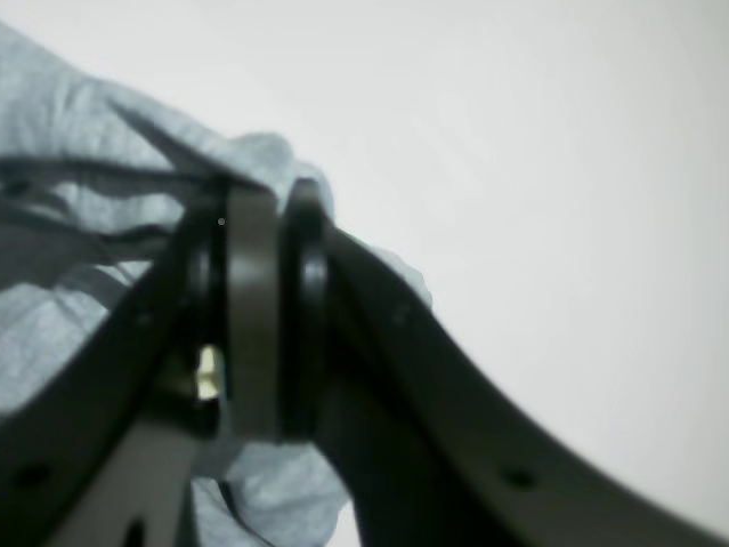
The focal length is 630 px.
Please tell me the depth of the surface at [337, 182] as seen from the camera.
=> 28.7 cm.
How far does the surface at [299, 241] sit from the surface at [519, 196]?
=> 27.5 cm.
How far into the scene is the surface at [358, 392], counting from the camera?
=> 8.4 cm.
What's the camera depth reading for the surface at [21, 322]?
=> 18.1 cm.
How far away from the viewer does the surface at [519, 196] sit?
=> 35.2 cm.
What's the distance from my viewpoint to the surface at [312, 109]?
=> 28.1 cm.
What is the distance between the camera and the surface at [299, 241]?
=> 9.5 cm.
